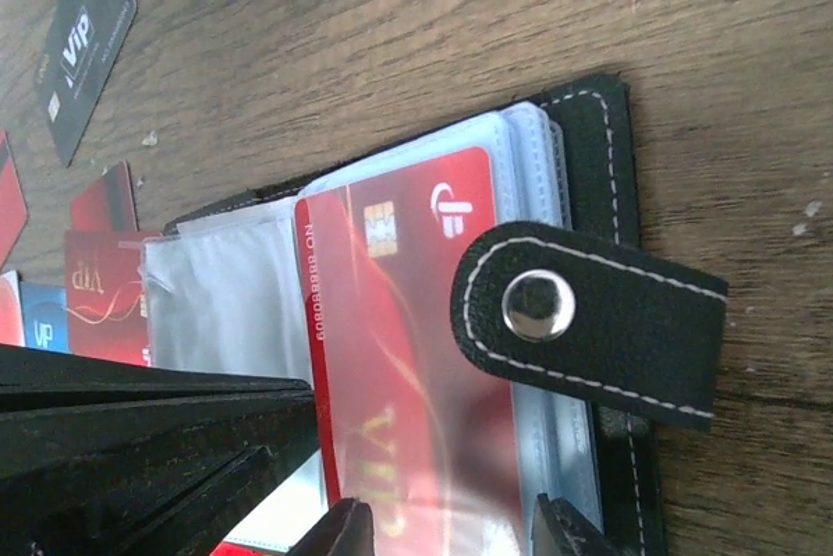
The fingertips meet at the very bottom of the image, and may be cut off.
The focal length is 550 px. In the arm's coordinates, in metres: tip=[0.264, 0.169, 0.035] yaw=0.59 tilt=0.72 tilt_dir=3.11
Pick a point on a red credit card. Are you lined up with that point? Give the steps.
Red credit card: at (415, 425)
Spot straight below the gripper: (482, 513)
Offset right in the picture: about -0.015 m
Offset up in the picture: about 0.015 m
Picture right, in the arm's axes = (cos(yaw), sin(yaw)) = (cos(0.59), sin(0.59)) = (0.831, 0.556)
Picture up, in the arm's axes = (-sin(yaw), cos(yaw)) = (-0.556, 0.831)
Move = offset right * picture right + offset up * picture up = -0.015 * (0.831, 0.556) + 0.015 * (-0.556, 0.831) = (-0.021, 0.004) m
Target = tip + move = (0.264, 0.169) + (-0.021, 0.004) = (0.243, 0.173) m
Distance to move = sqrt((-0.021)^2 + 0.004^2) = 0.021 m
Lined up (within 0.02 m)? 0.021 >= 0.02, so no
